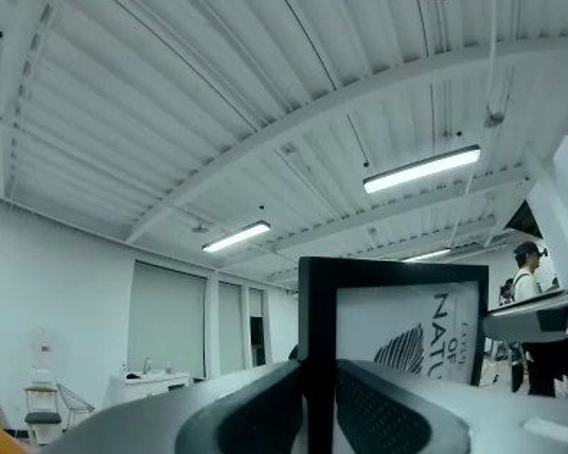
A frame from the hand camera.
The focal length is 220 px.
1. distance from camera to pixel (199, 133)? In cm, please.
183 centimetres
2. Camera-to-pixel (146, 248) range? In cm, please.
323 centimetres
3. What's the range from the camera to pixel (426, 101)? In cm, please.
150 centimetres
4. How much is the distance from pixel (397, 88) to pixel (317, 59)? In cm, please.
57 centimetres
5. If you stretched a string from pixel (414, 85) straight to pixel (175, 339), how long would it be? In cm, please.
448 centimetres
6. Which one is closer to the lens, pixel (175, 339) or pixel (397, 88), in this image?
pixel (397, 88)
7. does pixel (317, 59) exceed 190 centimetres in distance from the camera
Answer yes or no.
no
8. How much distance separates the camera from pixel (414, 85)? In cm, please.
121 centimetres
